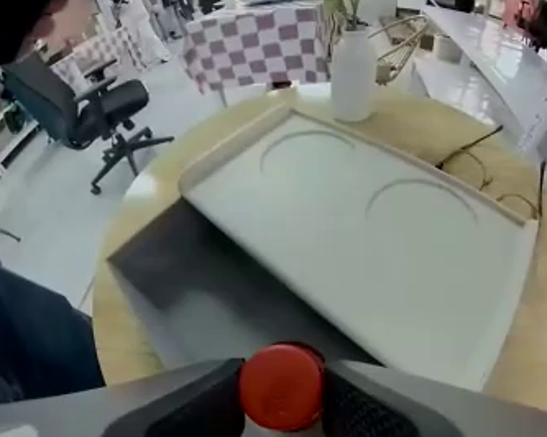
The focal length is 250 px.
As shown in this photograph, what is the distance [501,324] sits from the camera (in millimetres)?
94

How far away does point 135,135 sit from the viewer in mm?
1643

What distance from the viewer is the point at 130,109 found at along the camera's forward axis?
123.9 centimetres

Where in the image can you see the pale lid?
(367, 235)

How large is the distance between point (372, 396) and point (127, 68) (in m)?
3.055

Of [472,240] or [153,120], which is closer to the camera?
[472,240]

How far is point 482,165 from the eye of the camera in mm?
263

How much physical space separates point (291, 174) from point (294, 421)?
0.518 feet

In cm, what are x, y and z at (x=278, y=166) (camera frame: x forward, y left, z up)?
(19.7, -0.4, 4.1)

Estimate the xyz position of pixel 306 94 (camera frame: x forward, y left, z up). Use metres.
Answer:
(0.424, -0.058, 0.225)

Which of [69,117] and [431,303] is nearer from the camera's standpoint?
[431,303]

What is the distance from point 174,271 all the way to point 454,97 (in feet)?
6.746

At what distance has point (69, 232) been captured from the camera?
140.0 centimetres

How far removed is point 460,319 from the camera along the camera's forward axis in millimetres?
103

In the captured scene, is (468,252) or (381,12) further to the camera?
(381,12)

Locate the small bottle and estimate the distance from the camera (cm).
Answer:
[281, 393], 8.1 cm

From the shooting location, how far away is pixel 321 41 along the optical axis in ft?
3.058

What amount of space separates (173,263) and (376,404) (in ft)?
0.651

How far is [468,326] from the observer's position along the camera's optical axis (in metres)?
0.100

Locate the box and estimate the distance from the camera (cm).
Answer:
[173,286], 20.6 cm
